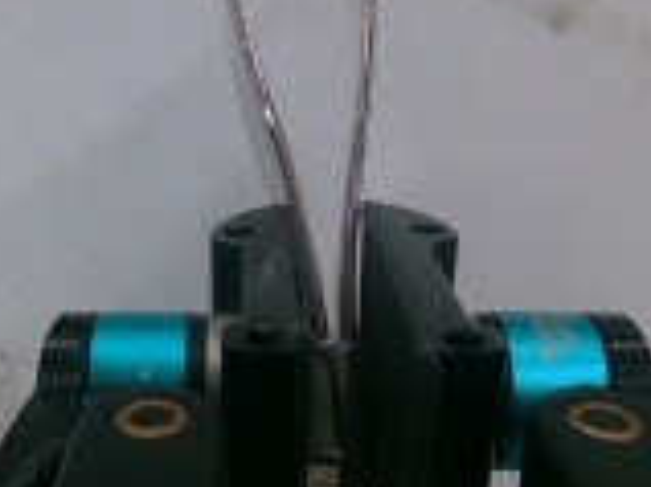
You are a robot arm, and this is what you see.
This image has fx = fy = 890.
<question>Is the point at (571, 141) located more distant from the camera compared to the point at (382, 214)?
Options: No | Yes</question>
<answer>Yes</answer>
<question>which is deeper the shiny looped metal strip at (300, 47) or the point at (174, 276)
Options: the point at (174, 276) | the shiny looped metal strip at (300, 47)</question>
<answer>the shiny looped metal strip at (300, 47)</answer>
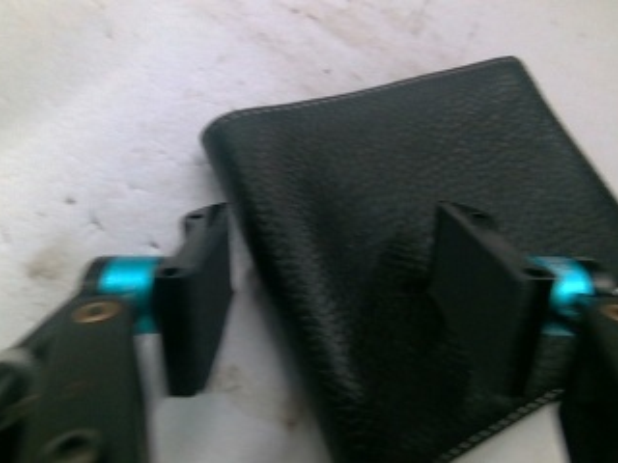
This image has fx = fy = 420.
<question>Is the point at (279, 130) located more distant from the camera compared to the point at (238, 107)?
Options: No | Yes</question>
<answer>No</answer>
